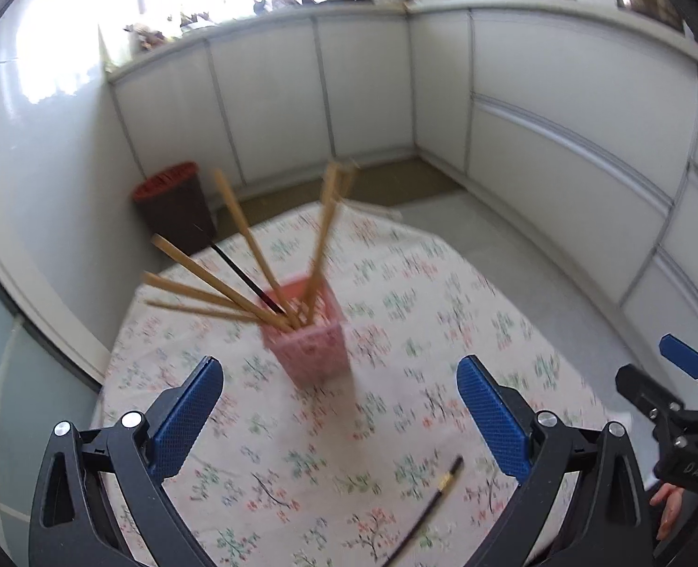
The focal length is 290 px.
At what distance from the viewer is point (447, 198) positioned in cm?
104.1

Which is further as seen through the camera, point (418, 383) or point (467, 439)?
point (418, 383)

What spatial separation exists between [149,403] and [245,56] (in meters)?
1.079

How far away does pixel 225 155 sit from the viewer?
0.990 m

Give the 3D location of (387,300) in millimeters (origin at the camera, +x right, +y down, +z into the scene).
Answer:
(52, 23, 391)

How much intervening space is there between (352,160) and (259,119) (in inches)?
18.02

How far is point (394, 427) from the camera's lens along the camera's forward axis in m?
0.271

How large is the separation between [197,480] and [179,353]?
0.616ft

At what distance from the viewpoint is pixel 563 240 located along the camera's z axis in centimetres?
64.8

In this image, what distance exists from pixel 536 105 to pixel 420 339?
2.350ft

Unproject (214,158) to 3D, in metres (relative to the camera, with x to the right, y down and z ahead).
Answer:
(-0.530, -0.497, 0.978)

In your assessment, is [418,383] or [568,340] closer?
[418,383]

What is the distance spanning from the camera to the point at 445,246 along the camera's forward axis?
45.5cm

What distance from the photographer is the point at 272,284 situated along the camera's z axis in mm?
266

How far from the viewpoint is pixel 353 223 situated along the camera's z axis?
502 mm

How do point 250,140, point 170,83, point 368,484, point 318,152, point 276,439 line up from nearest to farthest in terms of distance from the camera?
1. point 368,484
2. point 276,439
3. point 170,83
4. point 250,140
5. point 318,152

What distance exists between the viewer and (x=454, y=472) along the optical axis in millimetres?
226
